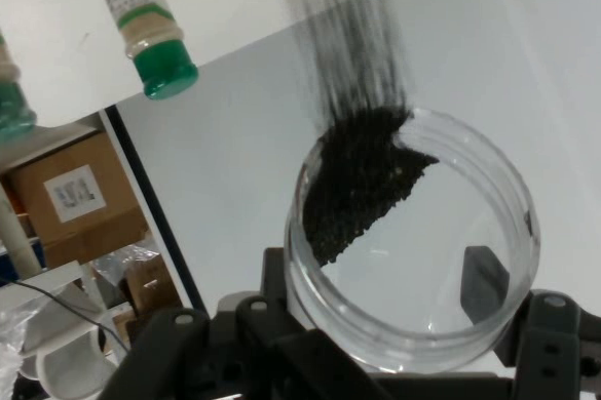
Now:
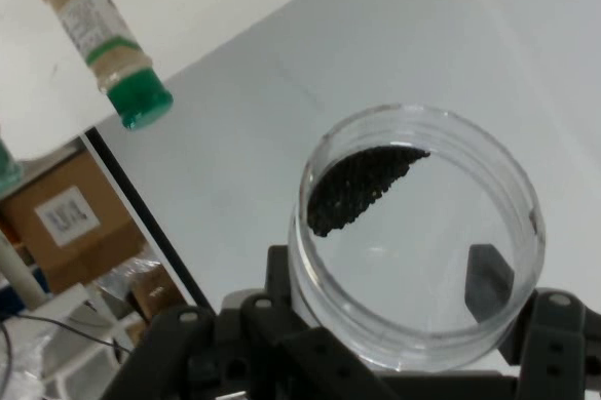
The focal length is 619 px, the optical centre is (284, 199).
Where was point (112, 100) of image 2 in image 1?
[138, 66]
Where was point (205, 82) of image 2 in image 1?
[233, 80]
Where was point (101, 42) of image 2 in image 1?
[135, 7]
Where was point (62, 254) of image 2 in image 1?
[63, 230]
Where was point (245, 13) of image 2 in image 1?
[282, 14]
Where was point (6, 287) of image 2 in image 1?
[3, 255]
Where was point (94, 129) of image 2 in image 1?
[115, 108]
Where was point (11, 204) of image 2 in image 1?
[22, 174]
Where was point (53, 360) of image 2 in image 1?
[37, 336]
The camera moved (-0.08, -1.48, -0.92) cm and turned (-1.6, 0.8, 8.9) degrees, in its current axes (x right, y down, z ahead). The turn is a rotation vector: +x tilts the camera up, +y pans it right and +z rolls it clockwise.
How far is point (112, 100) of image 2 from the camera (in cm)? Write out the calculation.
In image 1: (138, 66)
Lens distortion: small
Without the rotation = (138, 66) rotated by (1.6, -0.8, -8.9) degrees = (108, 73)
Shift in y = 73 - 100 = -27 px
Pixels from centre = 73 - 199 = -126 px
Depth = (focal length * move down - pixels from centre * move ahead) / shift = (619 * (-1.48) - (-126) * (-0.92)) / (-27) = (-916.12 - 115.92) / (-27) = -1032.04 / (-27) = 38.2 cm
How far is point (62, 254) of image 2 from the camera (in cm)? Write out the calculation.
In image 1: (63, 230)
Lens distortion: small
Without the rotation = (63, 230) rotated by (1.6, -0.8, -8.9) degrees = (60, 247)
Shift in y = 247 - 254 = -7 px, too small to triangulate
Depth by eye ~ 127.2 cm
